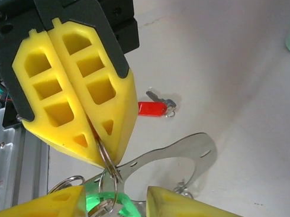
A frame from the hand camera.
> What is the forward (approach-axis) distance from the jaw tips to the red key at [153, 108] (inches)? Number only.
8.7
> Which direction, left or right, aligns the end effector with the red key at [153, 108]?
right
